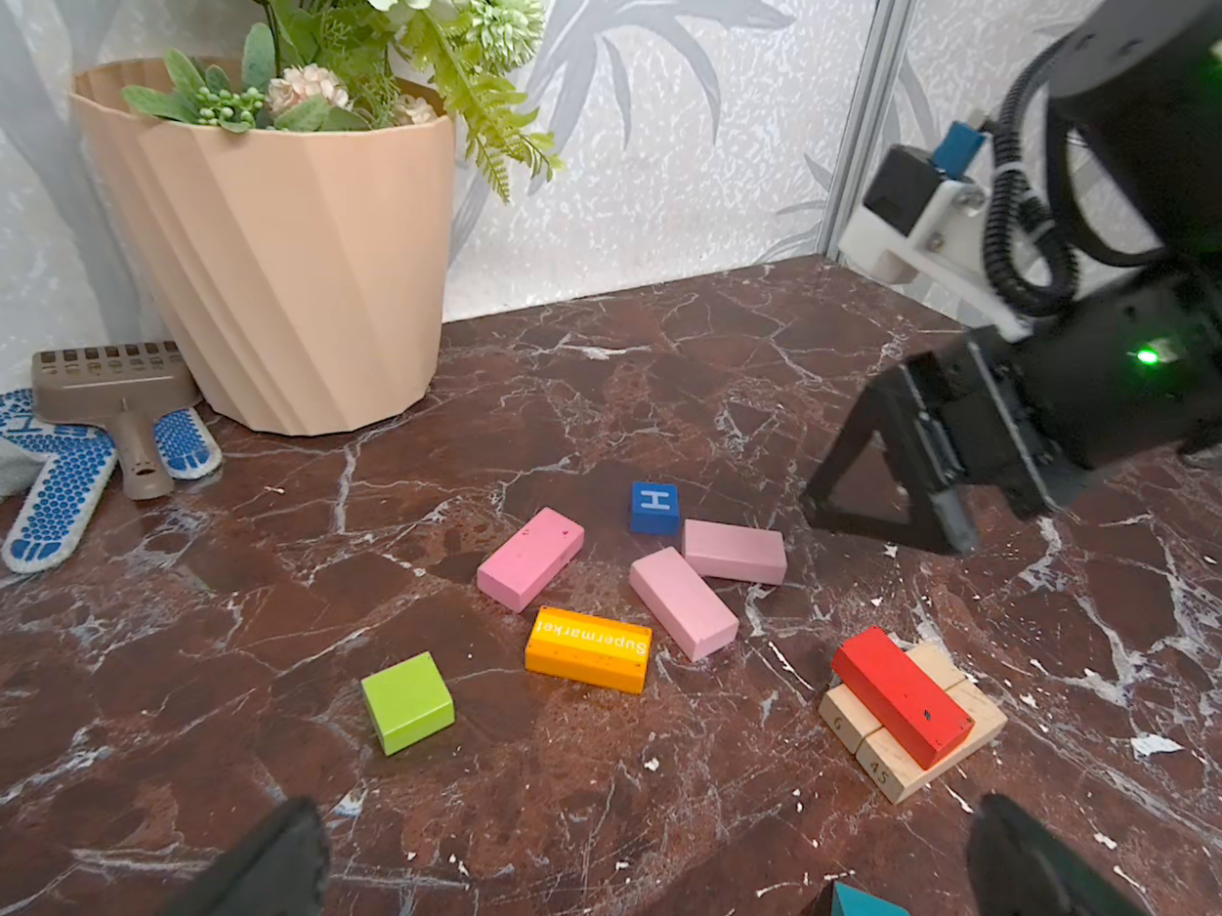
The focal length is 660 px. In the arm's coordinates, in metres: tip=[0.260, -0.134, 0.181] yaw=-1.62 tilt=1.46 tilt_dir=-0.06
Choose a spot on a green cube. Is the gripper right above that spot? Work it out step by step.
Green cube: pixel (406, 694)
Where the gripper would land: below the picture
Offset right in the picture ≈ -0.085 m
Offset up in the picture ≈ 0.136 m
Picture right, in the arm's axes = (cos(yaw), sin(yaw)) = (cos(-1.62), sin(-1.62)) = (-0.049, -0.999)
Picture up, in the arm's axes = (-sin(yaw), cos(yaw)) = (0.999, -0.049)
Move = offset right × picture right + offset up × picture up = -0.085 × (-0.049, -0.999) + 0.136 × (0.999, -0.049) = (0.140, 0.078) m
Goal = tip + move = (0.260, -0.134) + (0.140, 0.078) = (0.400, -0.056) m
Length of the move = √(0.140² + 0.078²) = 0.160 m
Lined up (within 0.02 m)? 0.160 ≥ 0.02, so no
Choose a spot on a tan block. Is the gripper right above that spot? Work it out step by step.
Tan block: pixel (881, 756)
Where the gripper would land: below the picture
Offset right in the picture ≈ 0.126 m
Offset up in the picture ≈ 0.124 m
Picture right, in the arm's axes = (cos(yaw), sin(yaw)) = (cos(-1.62), sin(-1.62)) = (-0.049, -0.999)
Picture up, in the arm's axes = (-sin(yaw), cos(yaw)) = (0.999, -0.049)
Move = offset right × picture right + offset up × picture up = 0.126 × (-0.049, -0.999) + 0.124 × (0.999, -0.049) = (0.118, -0.132) m
Goal = tip + move = (0.260, -0.134) + (0.118, -0.132) = (0.378, -0.266) m
Length of the move = √(0.118² + (-0.132)²) = 0.177 m
Lined up (within 0.02 m)? 0.177 ≥ 0.02, so no
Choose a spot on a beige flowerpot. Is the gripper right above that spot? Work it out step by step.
Beige flowerpot: pixel (289, 234)
Where the gripper would land: below the picture
Offset right in the picture ≈ -0.183 m
Offset up in the picture ≈ 0.301 m
Picture right, in the arm's axes = (cos(yaw), sin(yaw)) = (cos(-1.62), sin(-1.62)) = (-0.049, -0.999)
Picture up, in the arm's axes = (-sin(yaw), cos(yaw)) = (0.999, -0.049)
Move = offset right × picture right + offset up × picture up = -0.183 × (-0.049, -0.999) + 0.301 × (0.999, -0.049) = (0.310, 0.168) m
Goal = tip + move = (0.260, -0.134) + (0.310, 0.168) = (0.570, 0.034) m
Length of the move = √(0.310² + 0.168²) = 0.353 m
Lined up (within 0.02 m)? 0.353 ≥ 0.02, so no
